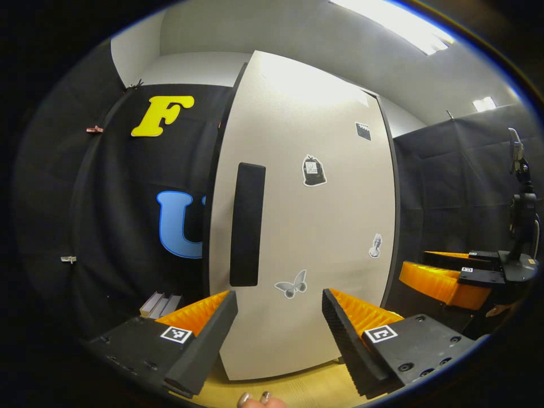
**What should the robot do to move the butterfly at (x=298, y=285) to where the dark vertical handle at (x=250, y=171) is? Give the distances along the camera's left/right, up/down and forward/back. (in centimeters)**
left: 7.8 cm, then up: 21.3 cm, then forward: 0.5 cm

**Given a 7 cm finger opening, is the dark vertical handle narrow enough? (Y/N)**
Y

